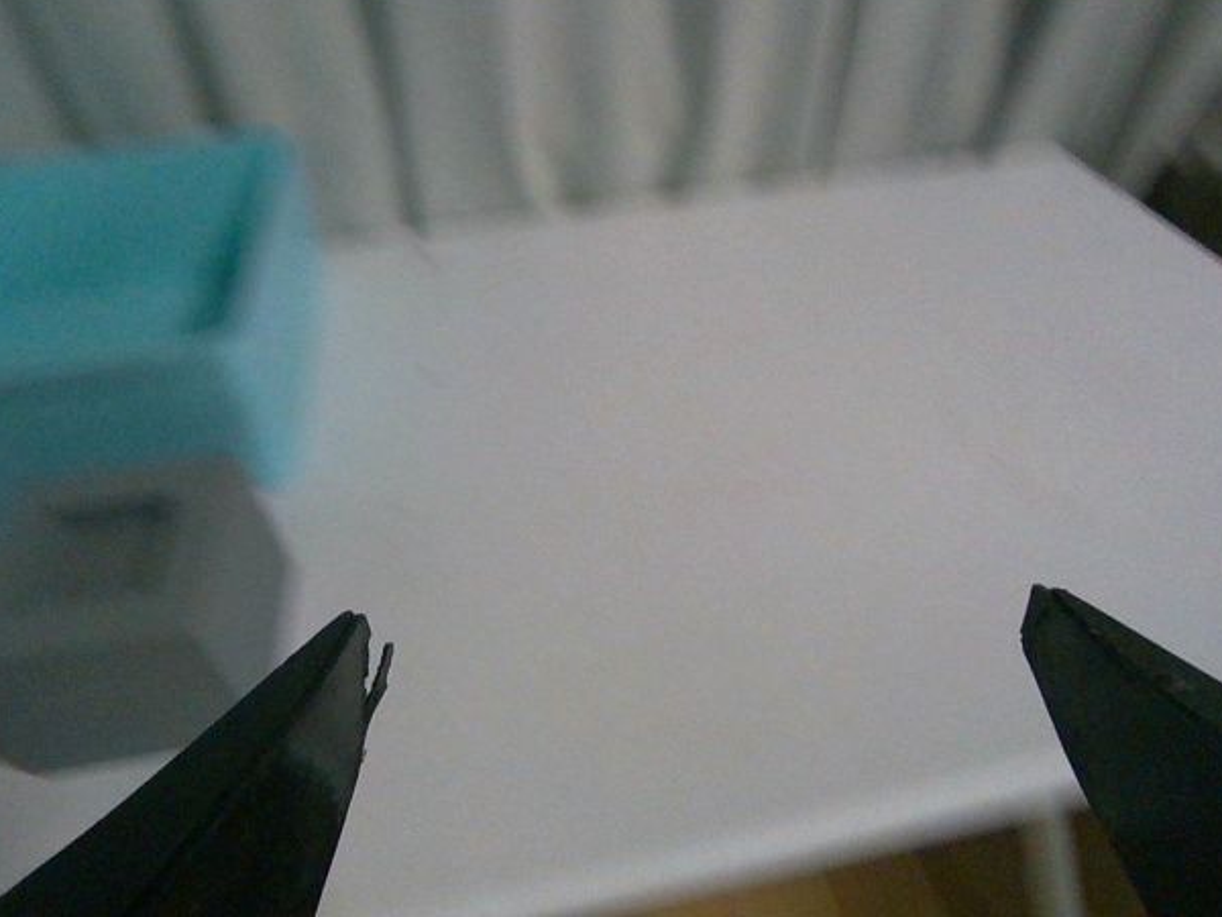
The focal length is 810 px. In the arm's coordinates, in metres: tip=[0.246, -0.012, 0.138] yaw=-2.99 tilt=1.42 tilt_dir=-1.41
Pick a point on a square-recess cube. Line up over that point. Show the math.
Square-recess cube: at (121, 614)
Where the gripper would land: below the picture
Error right in the picture ≈ -0.190 m
Error up in the picture ≈ 0.124 m
Picture right, in the arm's axes = (cos(yaw), sin(yaw)) = (cos(-2.99), sin(-2.99)) = (-0.989, -0.151)
Picture up, in the arm's axes = (-sin(yaw), cos(yaw)) = (0.151, -0.989)
Move = error right * picture right + error up * picture up = -0.190 * (-0.989, -0.151) + 0.124 * (0.151, -0.989) = (0.207, -0.094) m
Goal = tip + move = (0.246, -0.012) + (0.207, -0.094) = (0.453, -0.106) m
Length of the move = sqrt(0.207^2 + (-0.094)^2) = 0.227 m
Already lined up (within 0.02 m)? 0.227 >= 0.02, so no
